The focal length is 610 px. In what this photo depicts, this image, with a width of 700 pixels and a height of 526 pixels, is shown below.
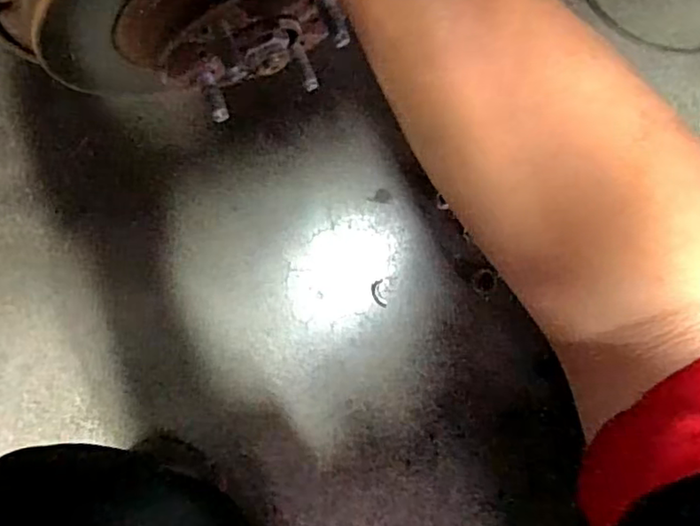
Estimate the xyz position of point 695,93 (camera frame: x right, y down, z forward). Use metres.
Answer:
(0.405, -0.199, 0.686)

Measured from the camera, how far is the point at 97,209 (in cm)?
72.9

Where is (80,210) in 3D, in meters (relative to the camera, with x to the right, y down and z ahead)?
(-0.321, -0.065, 0.731)

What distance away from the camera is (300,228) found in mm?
725

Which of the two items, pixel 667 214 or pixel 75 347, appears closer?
pixel 667 214

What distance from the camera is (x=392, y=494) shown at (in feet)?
2.366

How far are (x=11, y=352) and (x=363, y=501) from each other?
44.6 cm

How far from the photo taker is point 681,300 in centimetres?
20.8

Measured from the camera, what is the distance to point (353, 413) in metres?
0.721

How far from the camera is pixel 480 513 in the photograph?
2.321 ft

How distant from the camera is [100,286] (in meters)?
0.733

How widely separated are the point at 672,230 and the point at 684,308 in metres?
0.027

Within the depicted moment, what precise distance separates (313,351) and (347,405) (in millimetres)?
74

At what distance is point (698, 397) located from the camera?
0.644 ft

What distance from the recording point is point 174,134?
713mm

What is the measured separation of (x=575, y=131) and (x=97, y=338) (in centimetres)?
65.8

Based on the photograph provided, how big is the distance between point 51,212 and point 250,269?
248mm

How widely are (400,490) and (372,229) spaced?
0.988ft

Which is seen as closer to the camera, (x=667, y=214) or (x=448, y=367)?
(x=667, y=214)

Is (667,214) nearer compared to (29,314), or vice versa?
(667,214)

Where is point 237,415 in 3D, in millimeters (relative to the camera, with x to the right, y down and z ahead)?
(-128, 173, 724)
